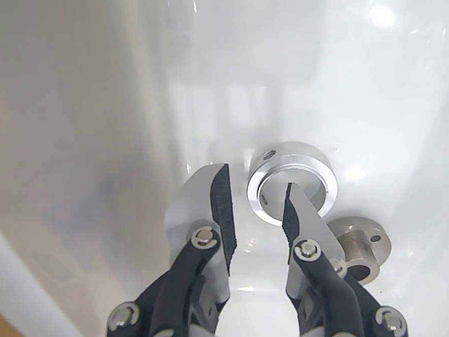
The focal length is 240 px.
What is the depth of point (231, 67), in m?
0.110
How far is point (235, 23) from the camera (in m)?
0.101
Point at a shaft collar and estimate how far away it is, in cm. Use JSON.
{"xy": [294, 155], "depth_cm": 12.6}
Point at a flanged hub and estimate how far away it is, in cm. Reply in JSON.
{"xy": [366, 243], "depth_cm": 15.3}
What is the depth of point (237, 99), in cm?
11.9
